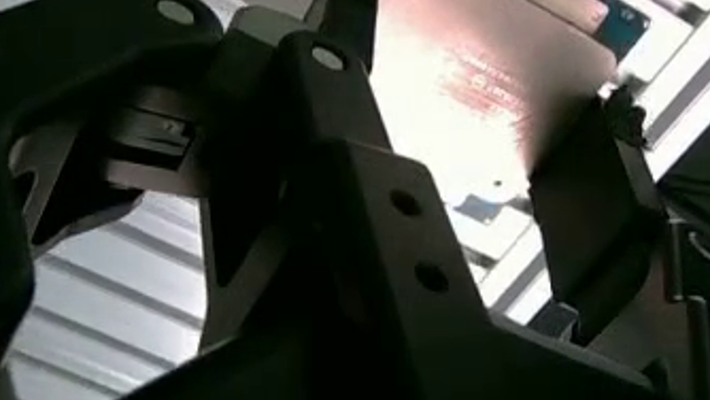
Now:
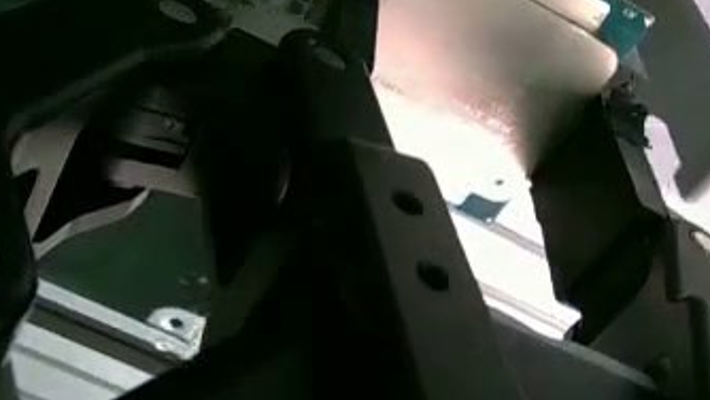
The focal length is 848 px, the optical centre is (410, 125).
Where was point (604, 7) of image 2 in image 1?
moved
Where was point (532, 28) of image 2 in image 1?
moved
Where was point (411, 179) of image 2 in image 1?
on the gripper
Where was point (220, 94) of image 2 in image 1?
on the gripper
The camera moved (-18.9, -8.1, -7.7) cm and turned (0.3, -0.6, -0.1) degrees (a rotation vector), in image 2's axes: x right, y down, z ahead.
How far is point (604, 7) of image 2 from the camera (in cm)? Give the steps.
In image 1: it moved, so can't triangulate
Depth by eye ≈ 14.0 cm
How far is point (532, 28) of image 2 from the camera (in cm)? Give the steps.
In image 1: it moved, so can't triangulate
Depth by eye ≈ 14.0 cm
